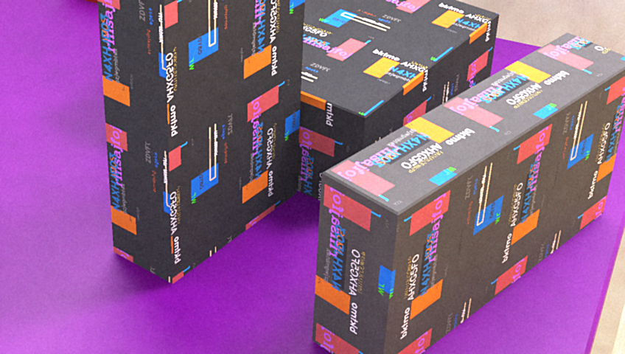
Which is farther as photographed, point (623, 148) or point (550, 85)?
point (623, 148)

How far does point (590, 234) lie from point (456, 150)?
142 mm

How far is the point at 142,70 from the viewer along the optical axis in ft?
1.632

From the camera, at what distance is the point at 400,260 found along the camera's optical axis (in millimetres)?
470

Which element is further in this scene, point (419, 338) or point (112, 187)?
point (112, 187)

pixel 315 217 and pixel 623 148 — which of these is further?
pixel 623 148

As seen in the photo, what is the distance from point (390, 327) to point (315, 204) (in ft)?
0.445

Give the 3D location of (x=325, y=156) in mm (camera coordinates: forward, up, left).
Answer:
(596, 10, -6)

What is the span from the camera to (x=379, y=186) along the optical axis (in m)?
0.466

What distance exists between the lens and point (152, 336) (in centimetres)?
52.3

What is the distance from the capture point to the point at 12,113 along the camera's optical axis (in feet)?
2.200

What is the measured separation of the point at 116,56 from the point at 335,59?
0.147 meters

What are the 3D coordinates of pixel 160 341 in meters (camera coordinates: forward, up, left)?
(0.521, -0.072, 0.067)

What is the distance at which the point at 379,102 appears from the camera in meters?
0.581

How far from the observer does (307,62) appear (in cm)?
61.1

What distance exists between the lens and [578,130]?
1.792 feet

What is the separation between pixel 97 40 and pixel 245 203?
219mm

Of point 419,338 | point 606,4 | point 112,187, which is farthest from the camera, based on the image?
point 606,4

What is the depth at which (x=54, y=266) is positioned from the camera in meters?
0.560

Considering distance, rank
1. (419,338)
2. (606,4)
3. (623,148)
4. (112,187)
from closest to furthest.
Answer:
(419,338)
(112,187)
(623,148)
(606,4)

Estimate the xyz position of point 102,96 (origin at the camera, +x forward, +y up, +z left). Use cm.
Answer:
(69.0, 4.7, 12.2)

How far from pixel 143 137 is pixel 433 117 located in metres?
0.126

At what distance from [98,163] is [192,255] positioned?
0.105m
